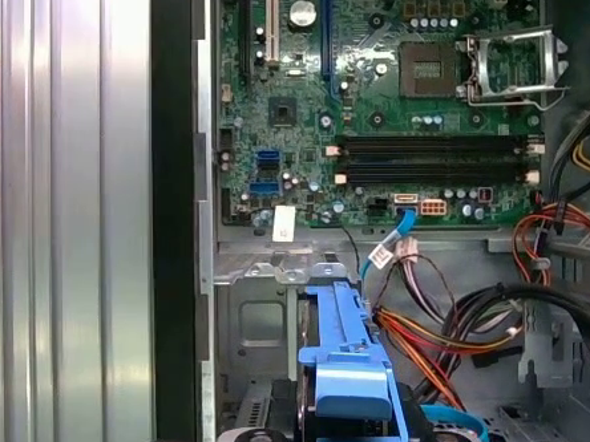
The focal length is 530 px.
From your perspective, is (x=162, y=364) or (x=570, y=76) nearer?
(x=162, y=364)

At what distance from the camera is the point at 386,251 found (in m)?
0.347

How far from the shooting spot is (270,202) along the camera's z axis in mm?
395

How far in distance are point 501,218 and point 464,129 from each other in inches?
2.87

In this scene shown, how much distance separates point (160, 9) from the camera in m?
0.238

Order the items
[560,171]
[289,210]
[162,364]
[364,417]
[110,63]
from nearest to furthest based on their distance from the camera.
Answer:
1. [364,417]
2. [162,364]
3. [289,210]
4. [560,171]
5. [110,63]

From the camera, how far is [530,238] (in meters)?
0.390

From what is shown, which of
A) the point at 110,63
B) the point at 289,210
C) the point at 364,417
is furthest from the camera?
the point at 110,63

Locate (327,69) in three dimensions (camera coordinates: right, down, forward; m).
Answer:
(0.024, -0.114, 0.390)

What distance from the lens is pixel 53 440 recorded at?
1.405ft

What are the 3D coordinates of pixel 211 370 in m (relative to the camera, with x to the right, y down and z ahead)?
(-0.040, 0.071, 0.254)

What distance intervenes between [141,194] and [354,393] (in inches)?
12.98

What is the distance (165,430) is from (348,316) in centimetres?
11.9

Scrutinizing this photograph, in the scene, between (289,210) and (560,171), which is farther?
(560,171)

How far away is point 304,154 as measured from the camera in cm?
39.4

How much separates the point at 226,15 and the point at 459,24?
0.175 metres

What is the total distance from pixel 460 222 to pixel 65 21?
0.345 metres

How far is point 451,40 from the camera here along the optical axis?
15.25 inches

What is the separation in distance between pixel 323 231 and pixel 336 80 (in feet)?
0.376

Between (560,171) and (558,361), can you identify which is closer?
(558,361)

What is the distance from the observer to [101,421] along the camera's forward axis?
0.426m

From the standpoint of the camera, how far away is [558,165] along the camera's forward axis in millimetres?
382

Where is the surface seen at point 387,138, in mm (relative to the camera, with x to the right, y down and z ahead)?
(68, -61, 387)
